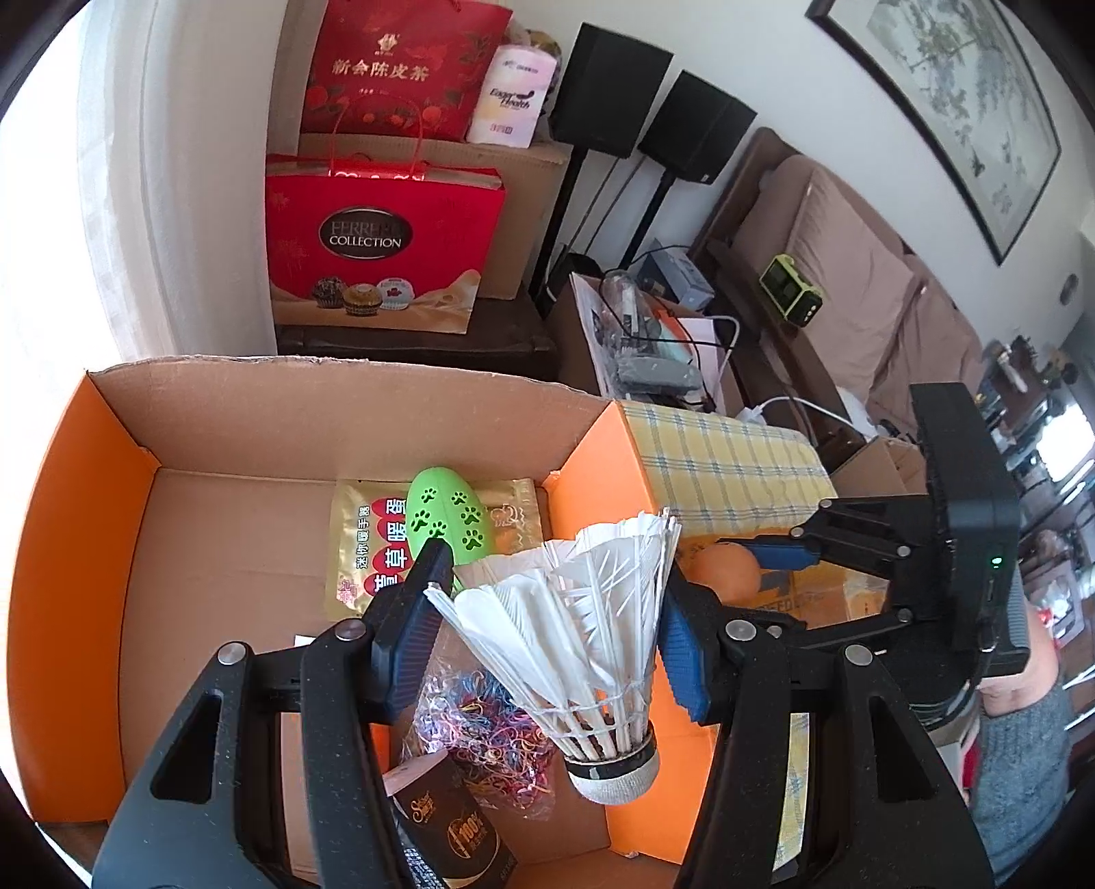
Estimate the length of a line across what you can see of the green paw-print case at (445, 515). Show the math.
Actual size ≈ 4.4 cm
Opposite edges: (405, 515), (490, 515)
Apparent size = 490 - 405 = 85 px
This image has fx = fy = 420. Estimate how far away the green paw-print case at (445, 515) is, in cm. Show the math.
Distance = focal length · actual size / apparent size = 420 · 4.4 / 85 = 21.7 cm
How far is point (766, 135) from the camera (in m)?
0.74
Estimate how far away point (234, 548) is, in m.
0.18
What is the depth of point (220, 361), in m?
0.15
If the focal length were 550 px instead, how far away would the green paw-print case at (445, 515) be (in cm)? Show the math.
Distance = focal length · actual size / apparent size = 550 · 4.4 / 85 = 28.5 cm
